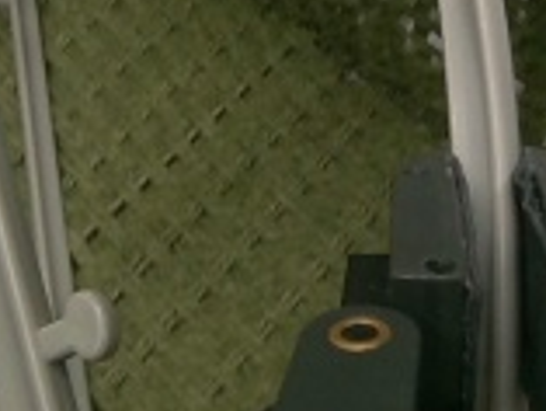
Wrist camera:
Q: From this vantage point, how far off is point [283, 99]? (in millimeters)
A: 296 millimeters
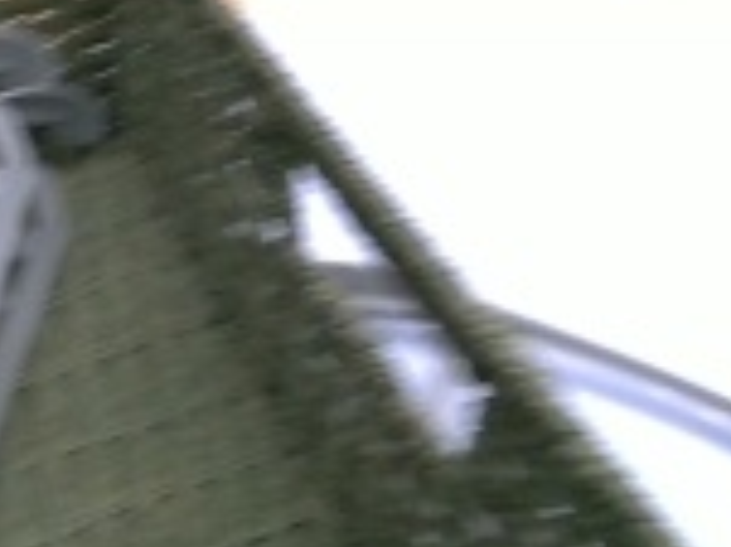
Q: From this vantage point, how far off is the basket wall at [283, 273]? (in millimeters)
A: 282 millimeters
